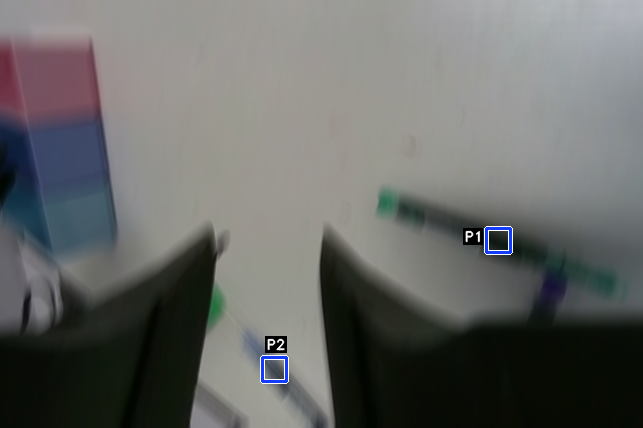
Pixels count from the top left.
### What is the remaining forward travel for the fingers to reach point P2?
3.1 cm

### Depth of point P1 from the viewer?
20.5 cm

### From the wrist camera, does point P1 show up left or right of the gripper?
Right

